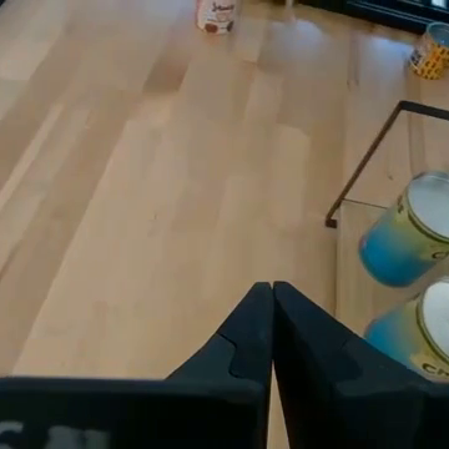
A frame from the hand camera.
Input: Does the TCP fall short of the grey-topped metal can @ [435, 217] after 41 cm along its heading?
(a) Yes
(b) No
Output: (b)
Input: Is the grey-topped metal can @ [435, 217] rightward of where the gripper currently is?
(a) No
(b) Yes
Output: (b)
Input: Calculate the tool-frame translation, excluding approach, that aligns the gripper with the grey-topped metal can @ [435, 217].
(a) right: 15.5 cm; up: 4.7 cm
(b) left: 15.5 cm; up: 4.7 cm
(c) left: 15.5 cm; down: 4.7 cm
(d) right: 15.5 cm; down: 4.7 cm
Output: (d)
